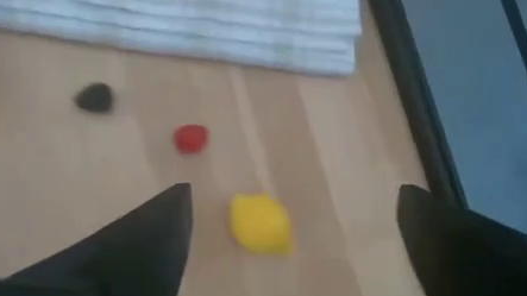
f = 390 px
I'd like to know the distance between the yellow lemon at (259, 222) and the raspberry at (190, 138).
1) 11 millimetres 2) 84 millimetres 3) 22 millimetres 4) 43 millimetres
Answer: 2
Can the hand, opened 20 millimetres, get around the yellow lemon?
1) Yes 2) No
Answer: 2
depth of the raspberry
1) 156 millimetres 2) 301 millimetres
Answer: 2
